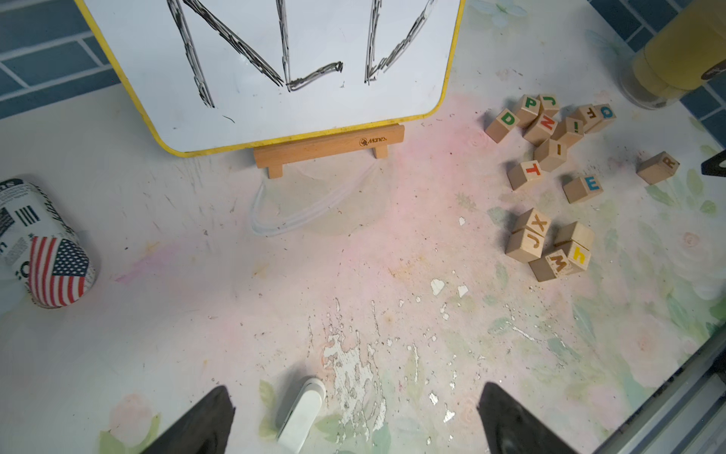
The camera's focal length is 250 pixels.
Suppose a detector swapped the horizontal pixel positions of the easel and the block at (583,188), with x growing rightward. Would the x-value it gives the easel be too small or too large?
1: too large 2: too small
1
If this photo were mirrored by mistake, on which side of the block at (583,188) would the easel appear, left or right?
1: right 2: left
1
